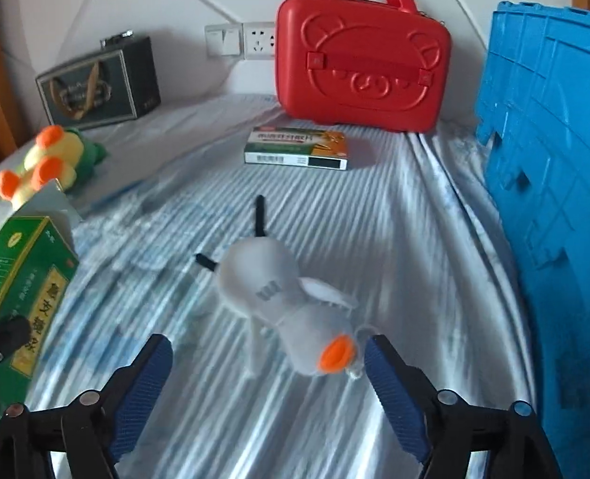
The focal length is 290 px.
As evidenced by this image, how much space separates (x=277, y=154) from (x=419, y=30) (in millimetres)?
307

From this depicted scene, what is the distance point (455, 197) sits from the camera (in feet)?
1.111

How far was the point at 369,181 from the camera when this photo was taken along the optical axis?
1.200 feet

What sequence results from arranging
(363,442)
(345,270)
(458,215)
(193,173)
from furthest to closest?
(193,173)
(458,215)
(345,270)
(363,442)

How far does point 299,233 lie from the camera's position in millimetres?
292

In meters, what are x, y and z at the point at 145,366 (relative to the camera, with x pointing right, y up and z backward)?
(-0.047, -0.040, -0.076)

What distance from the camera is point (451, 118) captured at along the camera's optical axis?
582mm

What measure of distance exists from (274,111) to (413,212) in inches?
12.82

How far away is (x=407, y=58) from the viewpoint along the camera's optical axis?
366 mm

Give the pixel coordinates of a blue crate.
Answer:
(567, 200)

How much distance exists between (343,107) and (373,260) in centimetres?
29.0

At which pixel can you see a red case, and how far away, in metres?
(364, 59), 0.375 metres

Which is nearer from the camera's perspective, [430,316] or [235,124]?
[430,316]

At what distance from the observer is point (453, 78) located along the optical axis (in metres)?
0.513

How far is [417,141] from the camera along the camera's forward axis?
460 mm

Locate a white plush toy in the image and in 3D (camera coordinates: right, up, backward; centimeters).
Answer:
[283, 304], at (-0.6, -3.7, -16.5)

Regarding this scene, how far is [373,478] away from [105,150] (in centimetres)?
54.4

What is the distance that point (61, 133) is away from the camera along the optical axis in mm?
296

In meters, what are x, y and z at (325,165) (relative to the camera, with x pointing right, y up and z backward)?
(0.041, 0.098, -0.375)

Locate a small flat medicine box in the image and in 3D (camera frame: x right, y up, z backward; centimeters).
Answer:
(298,148), at (0.6, 12.3, -37.9)

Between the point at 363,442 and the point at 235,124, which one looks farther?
the point at 235,124
